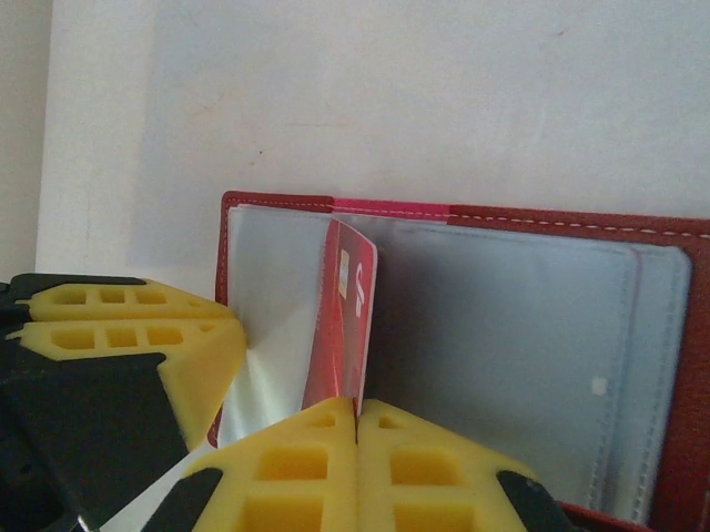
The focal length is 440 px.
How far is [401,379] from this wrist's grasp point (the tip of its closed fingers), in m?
0.03

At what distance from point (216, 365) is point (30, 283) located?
0.07m

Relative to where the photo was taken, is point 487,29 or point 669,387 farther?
point 487,29

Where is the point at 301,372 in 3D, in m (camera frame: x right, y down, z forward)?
(-0.017, 0.034, 0.140)

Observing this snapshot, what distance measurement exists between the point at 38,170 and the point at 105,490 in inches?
21.72

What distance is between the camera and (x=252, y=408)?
16.2cm

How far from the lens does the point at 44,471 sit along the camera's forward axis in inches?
4.46

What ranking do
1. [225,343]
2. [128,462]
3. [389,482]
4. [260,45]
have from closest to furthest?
[389,482] → [128,462] → [225,343] → [260,45]

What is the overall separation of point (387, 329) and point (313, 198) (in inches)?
2.03

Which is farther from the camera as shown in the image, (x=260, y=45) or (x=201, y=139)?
(x=201, y=139)

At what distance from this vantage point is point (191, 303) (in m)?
0.15

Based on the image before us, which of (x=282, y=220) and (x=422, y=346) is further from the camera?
(x=282, y=220)

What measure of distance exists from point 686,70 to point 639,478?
0.240ft

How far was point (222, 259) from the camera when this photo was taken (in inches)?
7.00

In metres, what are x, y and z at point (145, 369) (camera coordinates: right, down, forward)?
(-0.055, 0.027, 0.115)

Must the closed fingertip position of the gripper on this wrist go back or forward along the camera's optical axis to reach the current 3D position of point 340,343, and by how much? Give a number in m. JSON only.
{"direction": "forward", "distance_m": 0.019}

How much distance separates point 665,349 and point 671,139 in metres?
0.04

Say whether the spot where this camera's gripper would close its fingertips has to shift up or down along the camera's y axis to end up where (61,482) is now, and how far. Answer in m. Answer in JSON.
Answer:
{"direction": "down", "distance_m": 0.024}

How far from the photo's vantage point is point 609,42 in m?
0.08

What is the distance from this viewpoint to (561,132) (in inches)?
3.52

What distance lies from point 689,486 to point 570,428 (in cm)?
2.0

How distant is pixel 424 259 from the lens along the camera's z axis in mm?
114

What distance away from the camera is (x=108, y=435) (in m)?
0.12

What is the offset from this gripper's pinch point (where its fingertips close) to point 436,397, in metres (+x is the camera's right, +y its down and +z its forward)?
(0.020, 0.000, 0.016)

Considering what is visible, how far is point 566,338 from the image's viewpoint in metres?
0.09

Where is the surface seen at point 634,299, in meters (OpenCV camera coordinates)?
(0.052, 0.006, 0.080)

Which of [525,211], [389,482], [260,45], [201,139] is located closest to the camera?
[389,482]
